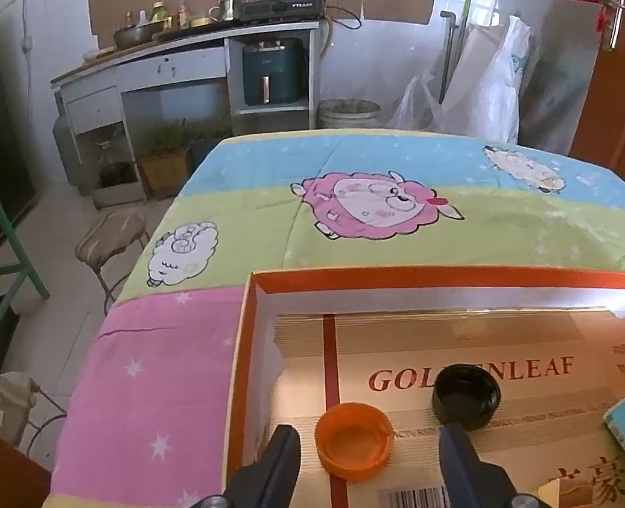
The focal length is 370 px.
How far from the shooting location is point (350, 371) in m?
0.166

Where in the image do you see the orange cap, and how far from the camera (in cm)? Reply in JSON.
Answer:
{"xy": [355, 449], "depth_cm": 13.0}

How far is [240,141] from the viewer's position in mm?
432

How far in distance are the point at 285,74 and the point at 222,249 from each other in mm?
1394

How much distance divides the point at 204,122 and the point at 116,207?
1.997ft

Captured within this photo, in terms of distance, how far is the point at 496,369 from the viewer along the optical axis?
0.521 ft

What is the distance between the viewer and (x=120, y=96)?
4.501ft

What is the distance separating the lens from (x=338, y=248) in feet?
0.813

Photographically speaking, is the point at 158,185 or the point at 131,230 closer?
the point at 131,230

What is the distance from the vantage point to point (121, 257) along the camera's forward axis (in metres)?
1.358

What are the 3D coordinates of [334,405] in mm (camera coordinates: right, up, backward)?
(9, -66, -152)

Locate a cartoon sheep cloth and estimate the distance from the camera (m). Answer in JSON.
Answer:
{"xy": [376, 206], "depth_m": 0.289}

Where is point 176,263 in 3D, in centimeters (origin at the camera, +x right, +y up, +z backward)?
(-9.5, -0.3, -24.8)

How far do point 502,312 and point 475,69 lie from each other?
1289 mm

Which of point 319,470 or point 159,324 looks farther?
point 159,324

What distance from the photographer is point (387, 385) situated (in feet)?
0.519

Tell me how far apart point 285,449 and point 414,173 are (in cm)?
29.4

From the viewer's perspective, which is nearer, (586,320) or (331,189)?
(586,320)

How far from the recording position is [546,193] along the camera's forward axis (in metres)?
0.317
